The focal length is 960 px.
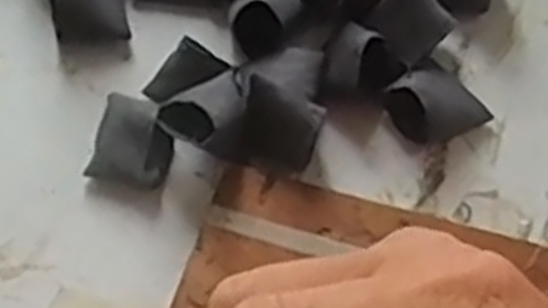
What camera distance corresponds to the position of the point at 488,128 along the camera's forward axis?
1.464ft

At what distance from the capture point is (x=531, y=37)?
1.520ft

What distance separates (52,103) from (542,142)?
234 millimetres

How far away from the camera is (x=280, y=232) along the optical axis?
1.376ft

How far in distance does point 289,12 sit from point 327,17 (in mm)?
21

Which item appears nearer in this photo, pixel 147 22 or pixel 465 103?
pixel 465 103

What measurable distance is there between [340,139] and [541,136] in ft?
0.31

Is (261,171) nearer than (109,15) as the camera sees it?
Yes

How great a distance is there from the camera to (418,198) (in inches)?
17.10

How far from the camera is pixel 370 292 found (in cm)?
17.3

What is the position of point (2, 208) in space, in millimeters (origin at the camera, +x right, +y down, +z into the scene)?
(-124, 25, 450)

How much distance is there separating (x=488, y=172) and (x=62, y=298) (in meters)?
0.20

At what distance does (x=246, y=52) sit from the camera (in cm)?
46.7

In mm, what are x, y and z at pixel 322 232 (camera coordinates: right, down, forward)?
(21, 34, 419)

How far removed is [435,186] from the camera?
43.7cm

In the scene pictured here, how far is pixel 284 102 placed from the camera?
1.387 ft

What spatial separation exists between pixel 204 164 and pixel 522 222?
0.14 meters

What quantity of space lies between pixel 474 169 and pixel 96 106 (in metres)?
0.18

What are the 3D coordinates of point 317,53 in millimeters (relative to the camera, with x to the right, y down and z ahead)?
(20, -47, 448)

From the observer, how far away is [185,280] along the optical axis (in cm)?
41.4

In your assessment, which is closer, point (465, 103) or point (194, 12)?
point (465, 103)
